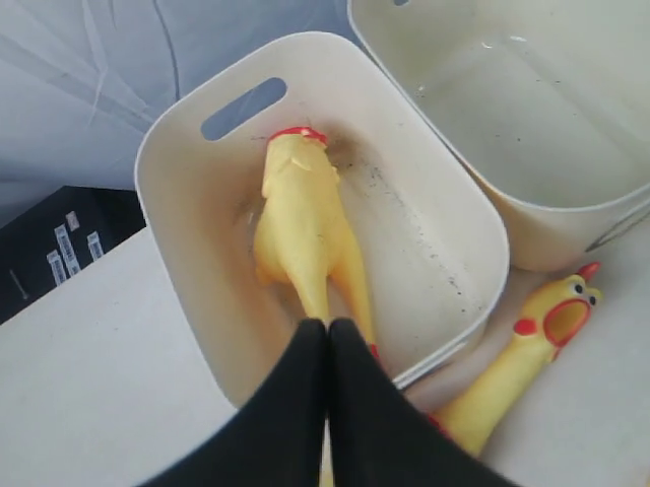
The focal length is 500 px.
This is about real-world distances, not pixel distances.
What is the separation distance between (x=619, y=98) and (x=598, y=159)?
0.172 ft

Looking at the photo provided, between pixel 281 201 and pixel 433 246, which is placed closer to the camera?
pixel 281 201

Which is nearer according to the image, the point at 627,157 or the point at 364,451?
the point at 364,451

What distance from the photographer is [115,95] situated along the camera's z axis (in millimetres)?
553

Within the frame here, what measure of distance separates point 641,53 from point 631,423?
0.260 m

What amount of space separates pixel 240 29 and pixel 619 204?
0.432m

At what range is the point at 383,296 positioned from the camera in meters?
0.410

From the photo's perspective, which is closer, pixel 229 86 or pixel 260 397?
pixel 260 397

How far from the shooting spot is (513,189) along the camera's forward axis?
0.419 metres

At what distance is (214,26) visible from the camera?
1.752 ft

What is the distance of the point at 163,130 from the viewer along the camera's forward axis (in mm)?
365

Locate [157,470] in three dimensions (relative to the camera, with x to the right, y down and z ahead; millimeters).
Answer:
(-134, 202, 409)

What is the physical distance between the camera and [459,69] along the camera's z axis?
1.570 feet

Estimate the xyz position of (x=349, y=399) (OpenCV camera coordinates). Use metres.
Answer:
(0.004, 0.029, 0.081)

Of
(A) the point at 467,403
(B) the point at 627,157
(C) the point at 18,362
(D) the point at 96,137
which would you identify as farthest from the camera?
(D) the point at 96,137

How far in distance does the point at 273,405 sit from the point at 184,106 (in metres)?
0.325

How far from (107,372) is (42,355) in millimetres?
79

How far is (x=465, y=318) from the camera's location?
0.385m

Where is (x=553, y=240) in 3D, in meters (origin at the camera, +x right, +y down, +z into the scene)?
(0.140, 0.012, 0.307)

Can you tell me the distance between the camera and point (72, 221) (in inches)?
31.61

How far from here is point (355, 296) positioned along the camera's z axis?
399 millimetres

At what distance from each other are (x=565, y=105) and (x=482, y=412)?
0.888ft

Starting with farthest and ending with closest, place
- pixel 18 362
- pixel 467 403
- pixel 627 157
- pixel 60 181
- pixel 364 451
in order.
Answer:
1. pixel 60 181
2. pixel 18 362
3. pixel 627 157
4. pixel 467 403
5. pixel 364 451
